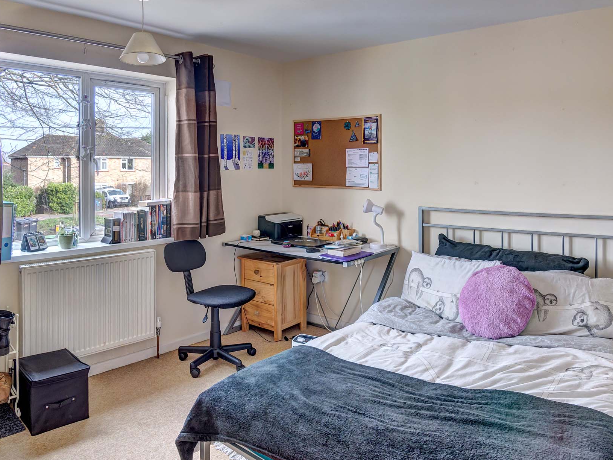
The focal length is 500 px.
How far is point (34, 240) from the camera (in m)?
3.15
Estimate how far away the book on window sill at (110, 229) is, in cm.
347.9
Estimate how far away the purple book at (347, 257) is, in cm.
354.3
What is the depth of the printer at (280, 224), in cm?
434.8
